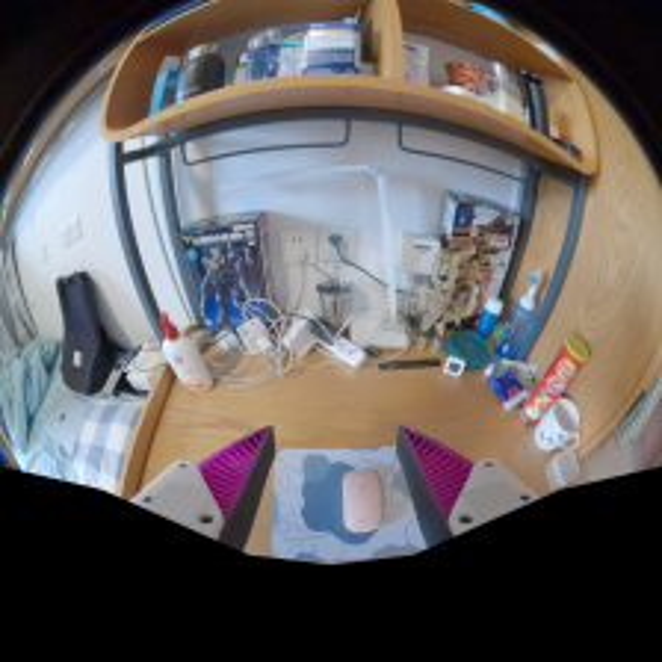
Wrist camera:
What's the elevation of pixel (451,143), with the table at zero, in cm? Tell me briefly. It's 49.5 centimeters up.
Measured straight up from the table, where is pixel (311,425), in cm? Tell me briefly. Its height is 0.0 centimeters.
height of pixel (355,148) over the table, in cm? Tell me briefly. Its height is 45.1 centimeters.
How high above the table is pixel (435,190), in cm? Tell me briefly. It's 36.7 centimeters up.
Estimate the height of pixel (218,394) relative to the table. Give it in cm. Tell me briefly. It's 0.0 centimeters up.
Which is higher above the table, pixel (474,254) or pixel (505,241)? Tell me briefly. It's pixel (505,241).
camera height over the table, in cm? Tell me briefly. It's 45.2 centimeters up.
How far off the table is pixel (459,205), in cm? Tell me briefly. Its height is 35.2 centimeters.
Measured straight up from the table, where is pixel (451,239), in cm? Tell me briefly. Its height is 26.9 centimeters.
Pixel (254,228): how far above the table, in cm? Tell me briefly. It's 29.1 centimeters up.
